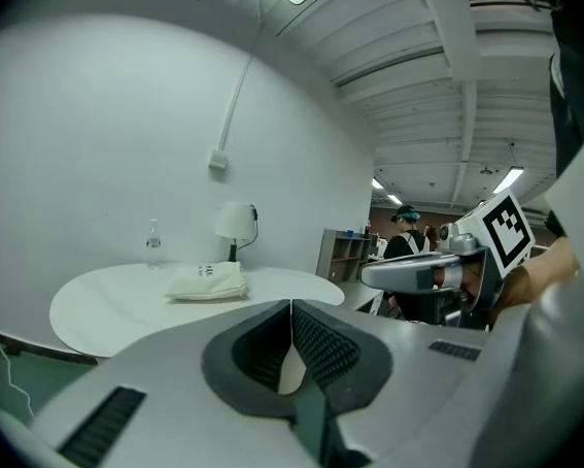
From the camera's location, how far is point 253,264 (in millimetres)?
1033

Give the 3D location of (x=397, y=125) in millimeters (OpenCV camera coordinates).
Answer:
(1510, -1530, 1667)

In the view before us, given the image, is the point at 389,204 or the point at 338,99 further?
the point at 389,204

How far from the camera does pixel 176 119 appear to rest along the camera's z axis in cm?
56.5

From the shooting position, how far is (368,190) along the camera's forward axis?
1946mm

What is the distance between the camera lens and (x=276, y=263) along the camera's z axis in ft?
3.790

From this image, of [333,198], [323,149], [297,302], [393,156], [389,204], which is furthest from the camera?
[389,204]

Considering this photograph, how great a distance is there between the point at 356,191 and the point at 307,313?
1.906 m

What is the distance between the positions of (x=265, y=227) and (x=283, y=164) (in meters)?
0.467

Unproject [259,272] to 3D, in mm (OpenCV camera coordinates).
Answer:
(-187, 222, 862)

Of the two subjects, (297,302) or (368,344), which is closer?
(368,344)

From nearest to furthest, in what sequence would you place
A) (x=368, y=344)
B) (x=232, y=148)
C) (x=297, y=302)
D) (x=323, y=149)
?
(x=368, y=344) → (x=297, y=302) → (x=232, y=148) → (x=323, y=149)

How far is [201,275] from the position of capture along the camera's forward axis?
0.512 metres

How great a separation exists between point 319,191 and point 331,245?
1.651 feet

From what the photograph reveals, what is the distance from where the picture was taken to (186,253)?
751mm

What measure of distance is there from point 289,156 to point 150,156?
2.858 feet

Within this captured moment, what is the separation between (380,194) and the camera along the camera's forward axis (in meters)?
4.159

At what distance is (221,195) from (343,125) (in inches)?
57.79

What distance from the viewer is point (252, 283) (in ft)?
2.331

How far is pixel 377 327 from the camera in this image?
0.065 metres

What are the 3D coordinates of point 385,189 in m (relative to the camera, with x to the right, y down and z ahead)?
(2.659, -1.246, 3.897)

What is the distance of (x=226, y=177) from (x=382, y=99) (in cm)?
196.2

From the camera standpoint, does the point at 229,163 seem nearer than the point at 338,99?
Yes
